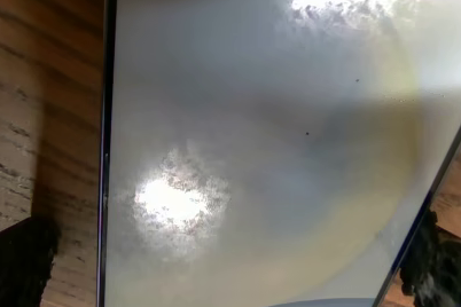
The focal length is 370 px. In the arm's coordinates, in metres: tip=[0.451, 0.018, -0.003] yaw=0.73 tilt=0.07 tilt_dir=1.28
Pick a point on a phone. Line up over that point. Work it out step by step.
Phone: at (314, 18)
Where the gripper would land: (228, 235)
Error right in the picture ≈ 0.017 m
Error up in the picture ≈ 0.055 m
Picture right, in the arm's axes = (cos(yaw), sin(yaw)) = (cos(0.73), sin(0.73)) = (0.745, 0.667)
Picture up, in the arm's axes = (-sin(yaw), cos(yaw)) = (-0.667, 0.745)
Move = error right × picture right + error up × picture up = 0.017 × (0.745, 0.667) + 0.055 × (-0.667, 0.745) = (-0.024, 0.052) m
New position = tip + move = (0.451, 0.018) + (-0.024, 0.052) = (0.427, 0.070) m
Distance to move = √((-0.024)² + 0.052²) = 0.057 m
Lined up already (within 0.02 m)? 0.057 ≥ 0.02, so no
